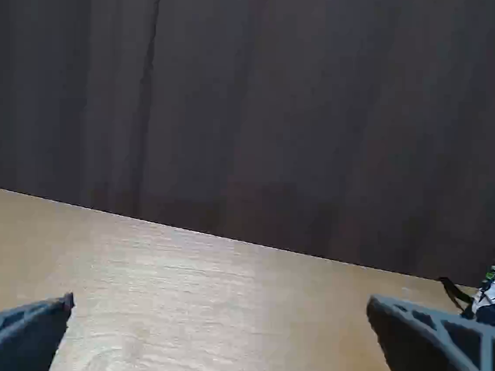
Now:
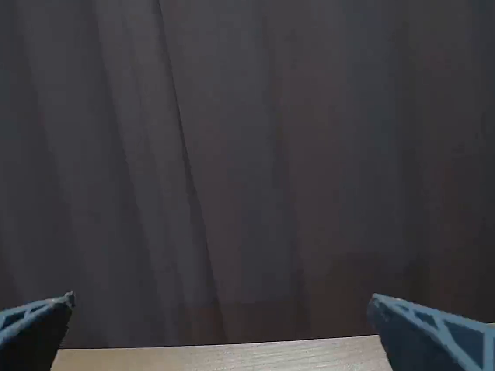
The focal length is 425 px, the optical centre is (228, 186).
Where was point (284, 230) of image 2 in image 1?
[224, 139]
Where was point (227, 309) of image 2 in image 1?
[147, 196]
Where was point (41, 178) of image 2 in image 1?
out of view
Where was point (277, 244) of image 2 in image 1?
[213, 150]
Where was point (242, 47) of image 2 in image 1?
out of view
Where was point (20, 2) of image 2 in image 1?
out of view
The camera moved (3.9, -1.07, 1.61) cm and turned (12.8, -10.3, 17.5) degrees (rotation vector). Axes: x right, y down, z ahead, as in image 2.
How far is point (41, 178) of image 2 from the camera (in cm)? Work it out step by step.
Same point in image 1: out of view, so can't triangulate
Depth ≈ 98.7 cm
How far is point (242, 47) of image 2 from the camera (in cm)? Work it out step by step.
Same point in image 1: out of view, so can't triangulate
Depth ≈ 83.0 cm
